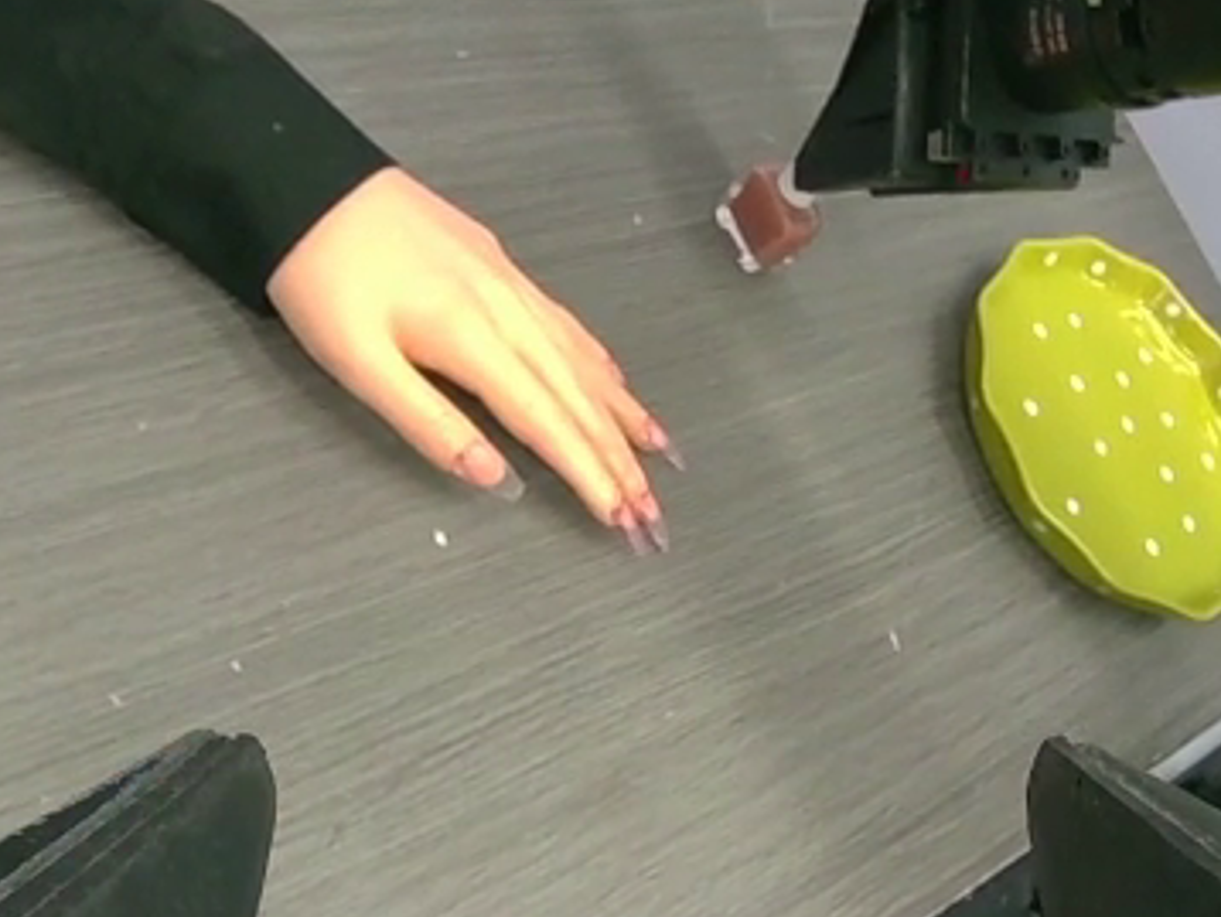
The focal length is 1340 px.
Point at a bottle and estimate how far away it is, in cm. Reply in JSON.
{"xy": [769, 213], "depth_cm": 52.8}
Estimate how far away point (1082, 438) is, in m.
0.611
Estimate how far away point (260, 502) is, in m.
0.405
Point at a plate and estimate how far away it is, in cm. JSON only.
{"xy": [1127, 424], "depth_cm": 63.3}
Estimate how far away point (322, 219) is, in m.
0.397
